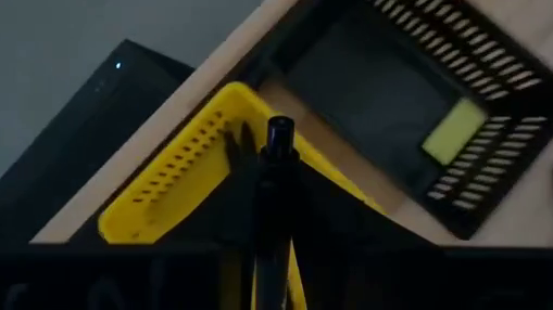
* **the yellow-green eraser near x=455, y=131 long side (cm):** 4.7
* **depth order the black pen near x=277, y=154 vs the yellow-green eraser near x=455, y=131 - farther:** yellow-green eraser
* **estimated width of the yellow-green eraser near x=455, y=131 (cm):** 2.2
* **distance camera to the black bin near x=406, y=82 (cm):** 24.8
